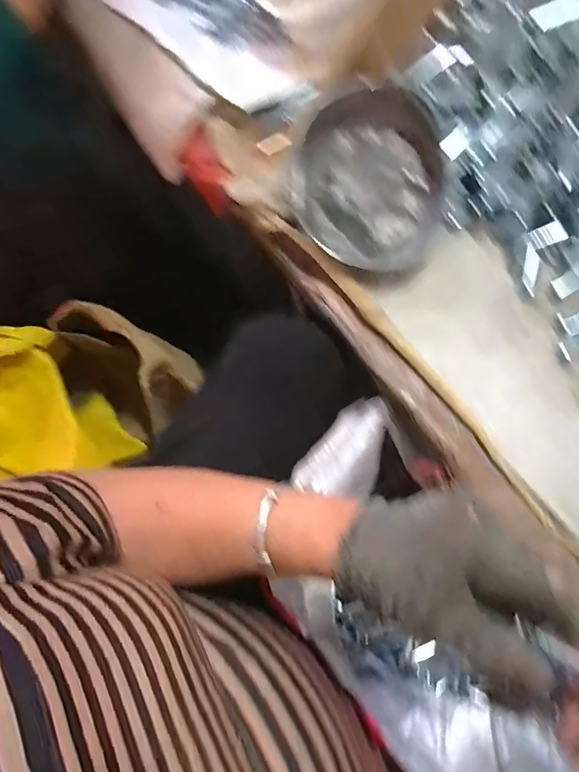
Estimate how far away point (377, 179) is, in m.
0.384
